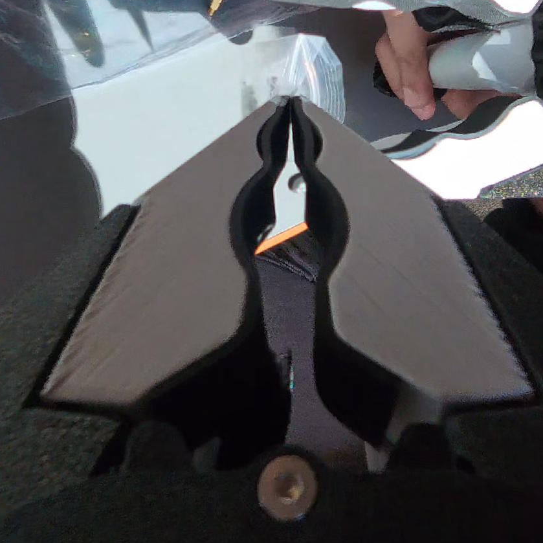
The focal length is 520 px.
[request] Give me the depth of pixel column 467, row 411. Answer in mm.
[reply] About 67 millimetres.
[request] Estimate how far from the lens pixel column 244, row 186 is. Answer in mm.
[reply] Approximately 98 millimetres.
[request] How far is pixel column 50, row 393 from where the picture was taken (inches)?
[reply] 2.8 inches, roughly.
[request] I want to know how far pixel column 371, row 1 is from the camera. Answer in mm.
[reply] It's roughly 142 millimetres from the lens.
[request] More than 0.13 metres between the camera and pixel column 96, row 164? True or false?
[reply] True
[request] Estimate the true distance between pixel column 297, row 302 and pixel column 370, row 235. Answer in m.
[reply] That's roughly 0.316 metres.
